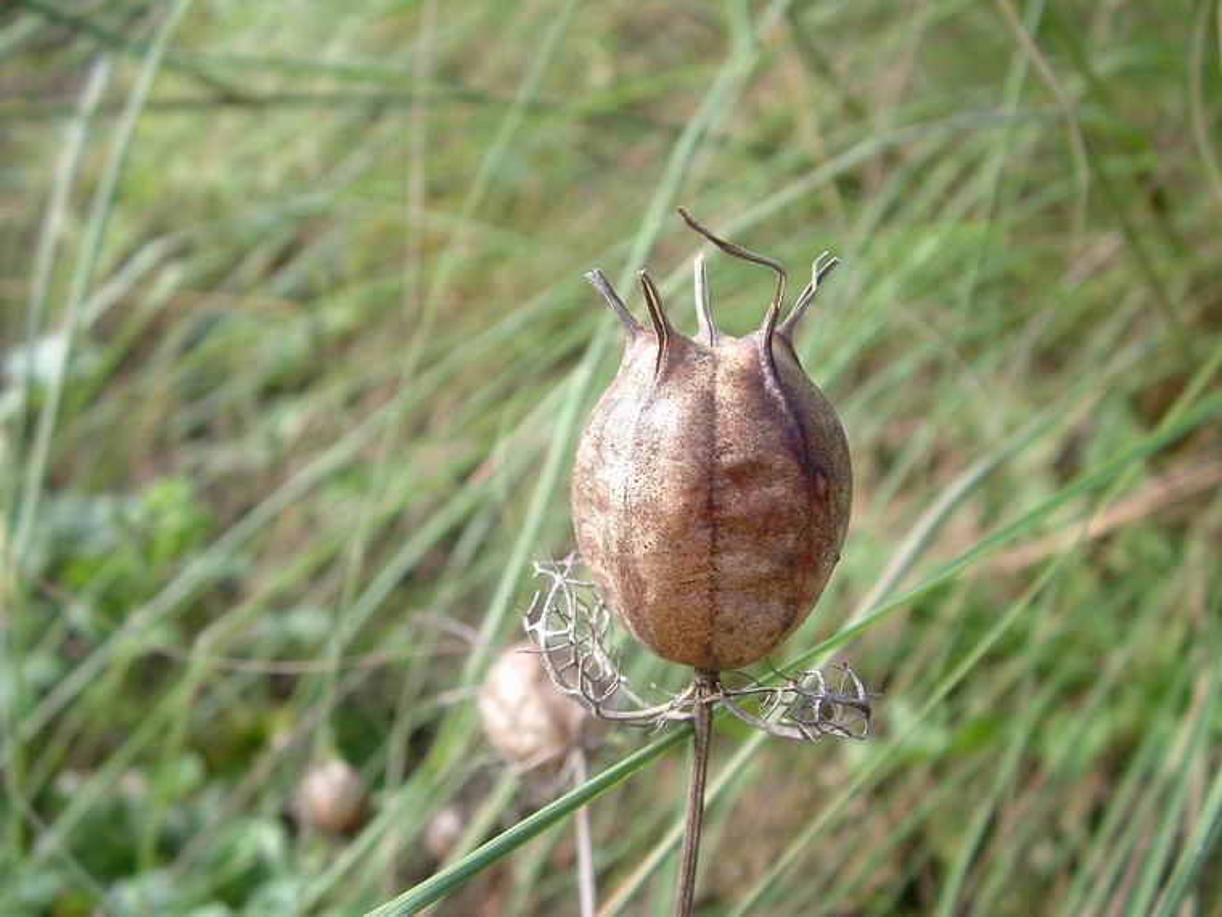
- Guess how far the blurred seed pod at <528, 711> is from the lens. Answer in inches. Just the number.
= 13.8
